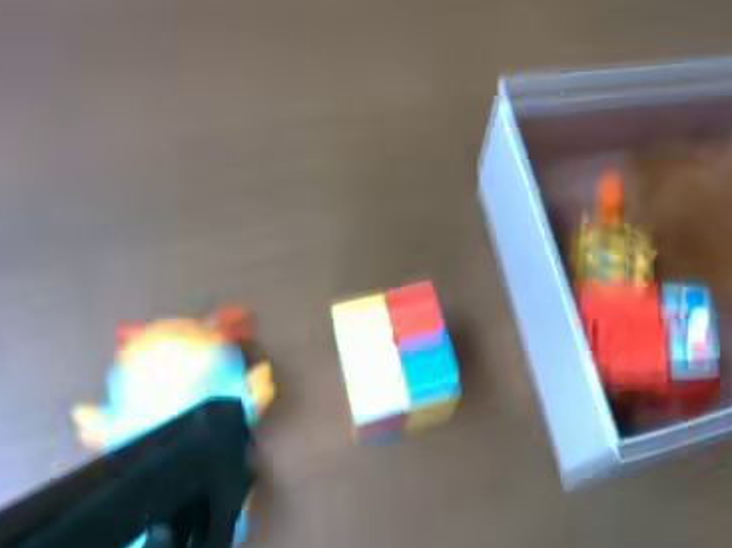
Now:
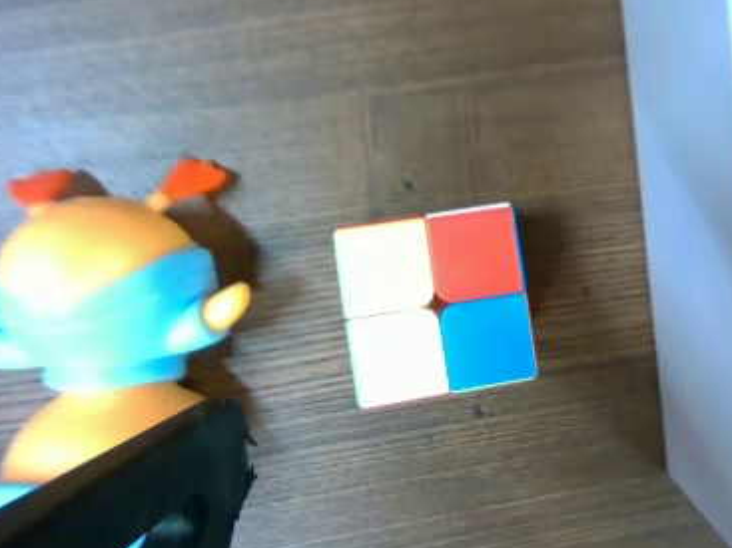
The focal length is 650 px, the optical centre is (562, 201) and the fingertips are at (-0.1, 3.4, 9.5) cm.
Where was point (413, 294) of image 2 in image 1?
[382, 340]
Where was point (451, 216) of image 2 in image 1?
[398, 291]
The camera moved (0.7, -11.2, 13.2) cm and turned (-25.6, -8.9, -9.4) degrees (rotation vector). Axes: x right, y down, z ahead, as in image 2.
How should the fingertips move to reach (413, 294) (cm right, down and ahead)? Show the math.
In image 1: (382, 340)
Lens distortion: small
With the camera's turn undone = (382, 340) rotated by (25.6, 8.9, 9.4) degrees = (491, 23)
Shift in y = 23 − 294 = -271 px
Pixels from centre = 23 − 201 = -178 px
Depth = (focal length × move down − pixels from centre × move ahead) ÷ shift = (650 × (-11.2) − (-178) × 13.2) ÷ (-271) = (-7280 − (-2349.6)) ÷ (-271) = -4930.4 ÷ (-271) = 18.2 cm
Right of the camera = (x − centre x) × depth ÷ focal length = (413 − 562) × 18.2 ÷ 650 = -4.2 cm
Down from the camera = (y − centre y) × depth ÷ focal length = (294 − 201) × 18.2 ÷ 650 = 2.6 cm
From the fingertips = (right, down, depth) − fingertips = (-4.2, 2.6, 18.2) − (-0.1, 3.4, 9.5) = (-4.1, -0.8, 8.7) cm
Between the fingers? no
